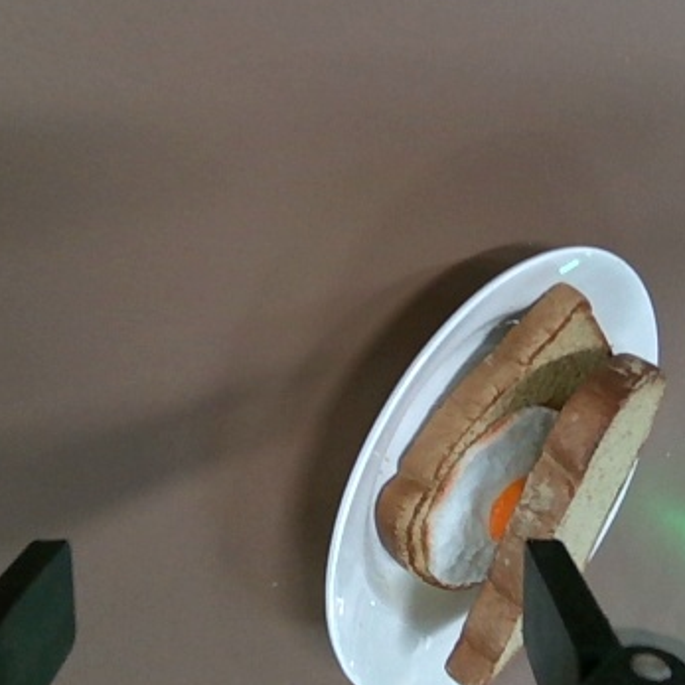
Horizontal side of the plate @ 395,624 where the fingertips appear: left
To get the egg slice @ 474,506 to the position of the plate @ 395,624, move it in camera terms 0.033 meters left, 0.058 meters down and 0.014 meters forward.
